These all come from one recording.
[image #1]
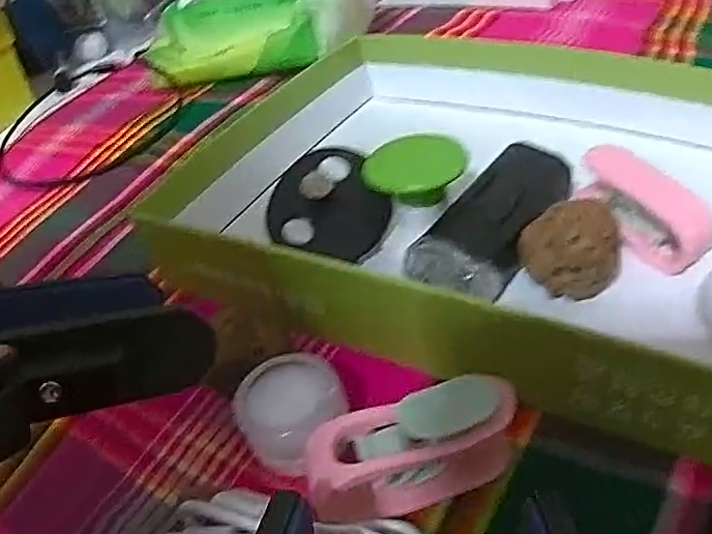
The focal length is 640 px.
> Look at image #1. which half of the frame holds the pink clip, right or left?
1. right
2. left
1. right
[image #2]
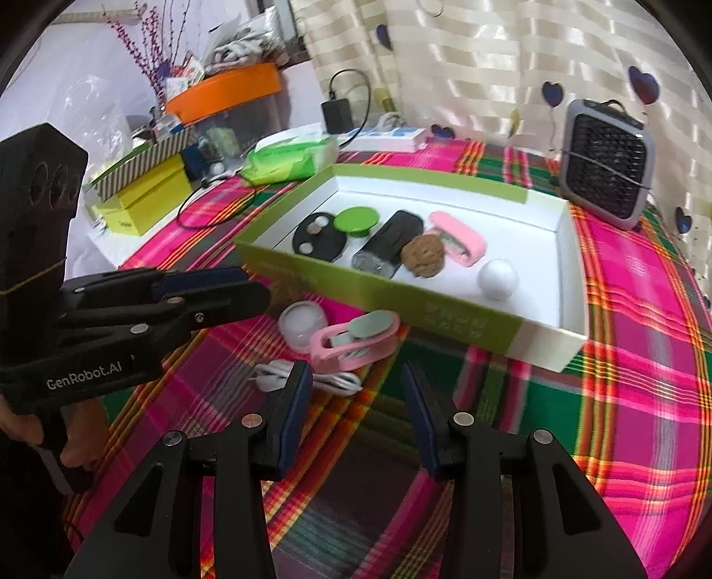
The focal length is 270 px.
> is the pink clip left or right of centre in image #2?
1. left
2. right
2. right
